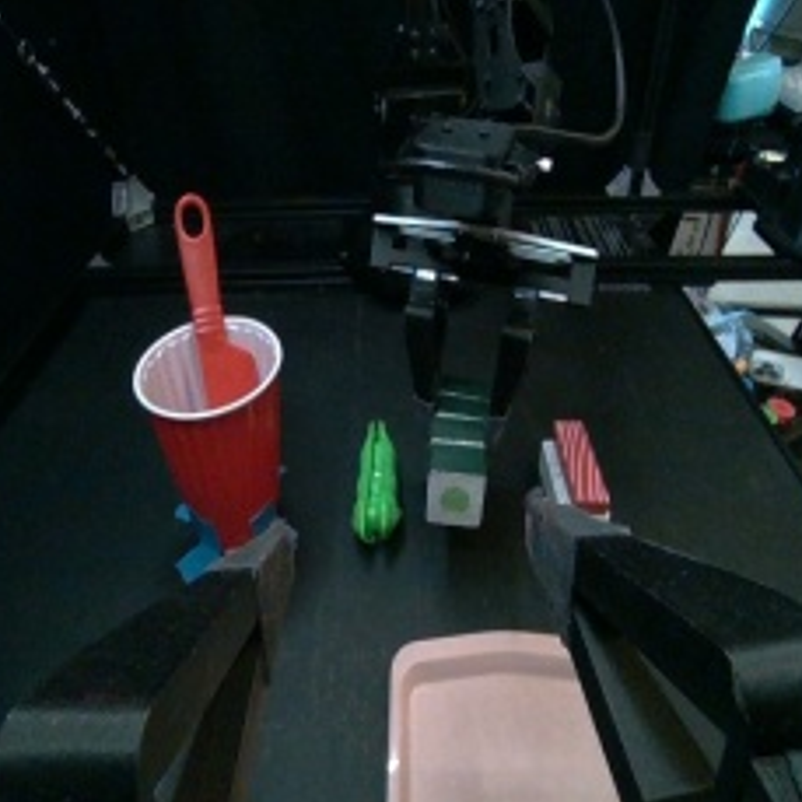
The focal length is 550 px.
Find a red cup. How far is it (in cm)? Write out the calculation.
Position in the image: (222, 460)
Opposite edges: (167, 455), (279, 405)
Size in the image = sqrt((279 - 167)^2 + (455 - 405)^2) = 123 px
Physical size: about 7.9 cm
Depth = focal length * physical size / size in the image = 550 * 7.9 / 123 = 35.3 cm
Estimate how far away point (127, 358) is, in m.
0.60
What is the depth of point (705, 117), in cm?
82.3
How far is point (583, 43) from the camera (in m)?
0.83
